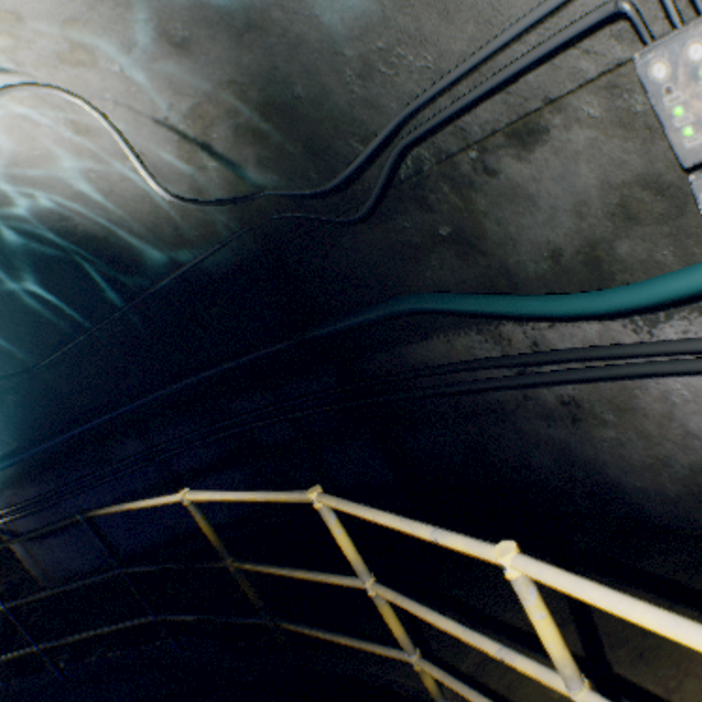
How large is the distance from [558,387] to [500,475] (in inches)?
38.4

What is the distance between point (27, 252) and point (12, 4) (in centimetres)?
254

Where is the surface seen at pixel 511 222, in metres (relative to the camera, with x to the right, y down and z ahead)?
(0.77, -0.61, 2.76)

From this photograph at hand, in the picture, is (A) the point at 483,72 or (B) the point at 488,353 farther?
(B) the point at 488,353

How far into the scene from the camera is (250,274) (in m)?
4.42

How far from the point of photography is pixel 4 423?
637 cm

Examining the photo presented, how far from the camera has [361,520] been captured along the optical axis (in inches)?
198

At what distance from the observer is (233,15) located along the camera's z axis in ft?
8.71

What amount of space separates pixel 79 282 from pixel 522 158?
156 inches

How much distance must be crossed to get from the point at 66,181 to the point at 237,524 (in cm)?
348

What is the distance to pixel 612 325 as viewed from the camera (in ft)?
8.65

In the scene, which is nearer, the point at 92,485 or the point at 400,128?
the point at 400,128

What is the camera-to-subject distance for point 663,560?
286cm

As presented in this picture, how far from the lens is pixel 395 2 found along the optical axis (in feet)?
7.39

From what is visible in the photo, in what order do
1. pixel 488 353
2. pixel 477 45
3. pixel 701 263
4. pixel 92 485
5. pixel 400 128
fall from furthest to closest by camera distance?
pixel 92 485, pixel 488 353, pixel 400 128, pixel 477 45, pixel 701 263

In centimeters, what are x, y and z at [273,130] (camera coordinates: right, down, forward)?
(-39, -115, 324)

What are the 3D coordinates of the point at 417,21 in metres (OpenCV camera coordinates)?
(0.26, -1.25, 2.28)

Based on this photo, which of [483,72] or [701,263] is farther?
[483,72]

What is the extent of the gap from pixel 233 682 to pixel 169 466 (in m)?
2.03

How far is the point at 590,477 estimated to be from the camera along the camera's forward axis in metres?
3.35

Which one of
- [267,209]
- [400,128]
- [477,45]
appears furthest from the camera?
[267,209]

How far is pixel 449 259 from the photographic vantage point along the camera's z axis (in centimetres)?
323

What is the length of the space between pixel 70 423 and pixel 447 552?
408cm
